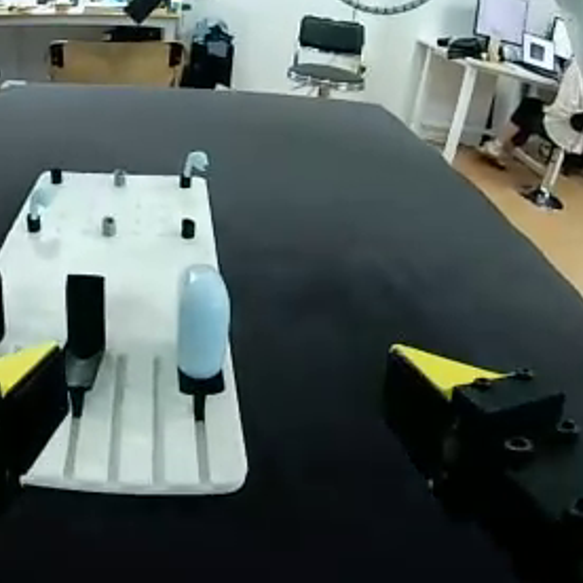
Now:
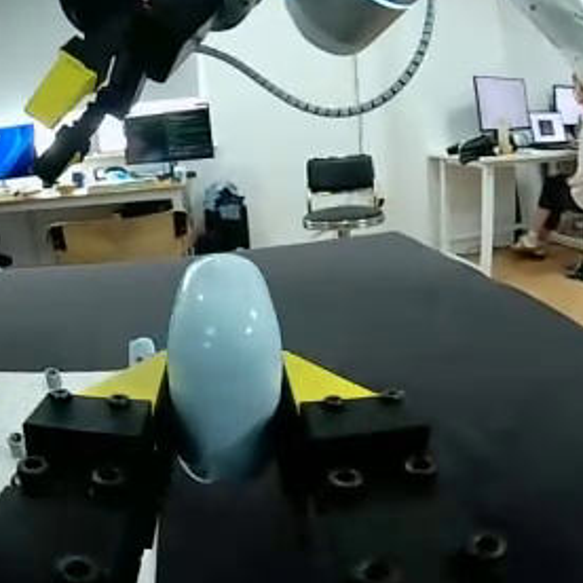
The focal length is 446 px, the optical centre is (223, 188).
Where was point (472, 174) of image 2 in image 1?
[455, 69]
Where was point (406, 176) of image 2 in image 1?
[393, 53]
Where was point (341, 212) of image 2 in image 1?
[324, 70]
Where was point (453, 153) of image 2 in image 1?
[442, 45]
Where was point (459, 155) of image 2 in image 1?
[447, 49]
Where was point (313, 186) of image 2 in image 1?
[303, 41]
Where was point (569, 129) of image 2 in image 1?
[558, 61]
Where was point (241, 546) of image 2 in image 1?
[275, 299]
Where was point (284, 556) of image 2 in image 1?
[302, 308]
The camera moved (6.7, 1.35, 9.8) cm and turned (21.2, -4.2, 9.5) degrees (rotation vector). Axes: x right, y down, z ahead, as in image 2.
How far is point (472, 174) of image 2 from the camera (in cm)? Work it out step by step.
In image 1: (455, 69)
Lens distortion: too large to triangulate
Estimated depth ~ 255.3 cm
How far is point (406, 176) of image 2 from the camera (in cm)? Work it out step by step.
In image 1: (393, 53)
Lens distortion: too large to triangulate
Estimated depth ~ 268.3 cm
